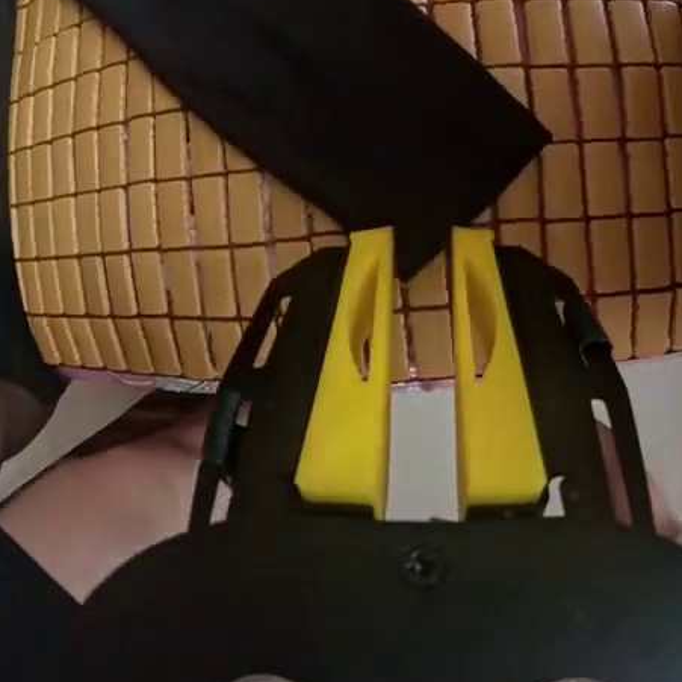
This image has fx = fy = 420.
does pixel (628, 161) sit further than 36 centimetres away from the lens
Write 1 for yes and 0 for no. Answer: 0
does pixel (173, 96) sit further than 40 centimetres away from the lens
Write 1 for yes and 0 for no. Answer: 0
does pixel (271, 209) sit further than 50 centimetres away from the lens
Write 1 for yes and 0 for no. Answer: 0
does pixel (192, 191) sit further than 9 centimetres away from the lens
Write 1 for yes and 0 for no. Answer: 1
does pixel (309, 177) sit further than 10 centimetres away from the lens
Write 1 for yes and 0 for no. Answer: 1
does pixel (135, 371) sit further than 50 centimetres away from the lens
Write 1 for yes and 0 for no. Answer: 0
